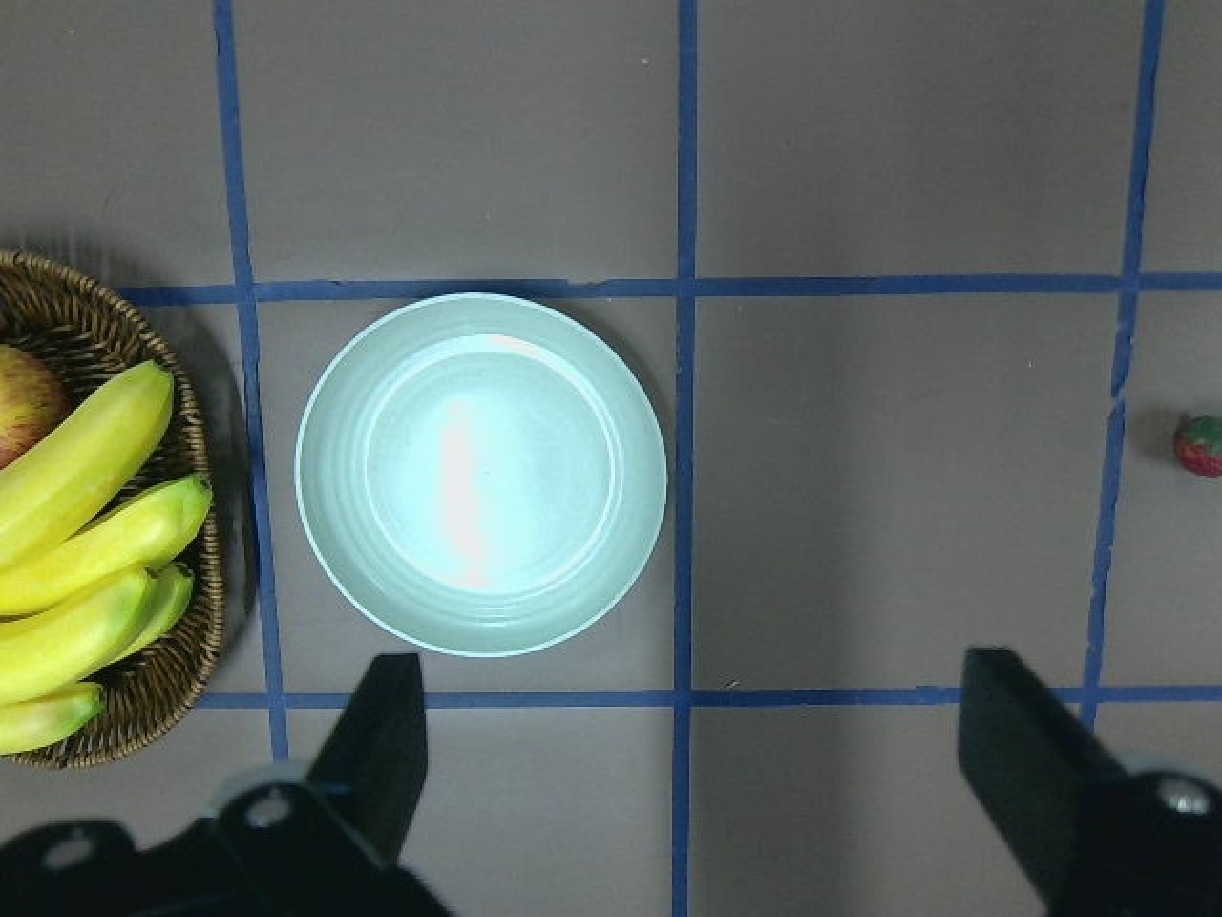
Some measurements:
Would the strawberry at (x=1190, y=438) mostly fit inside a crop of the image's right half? Yes
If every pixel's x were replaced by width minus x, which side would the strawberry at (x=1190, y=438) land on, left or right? Left
